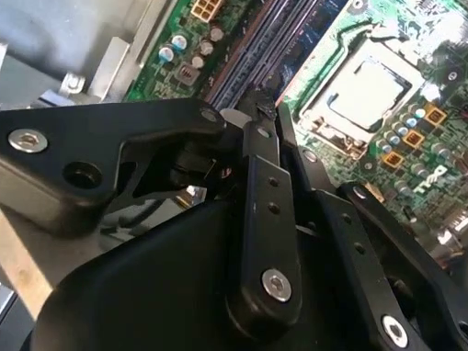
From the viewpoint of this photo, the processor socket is 0.210 meters away.
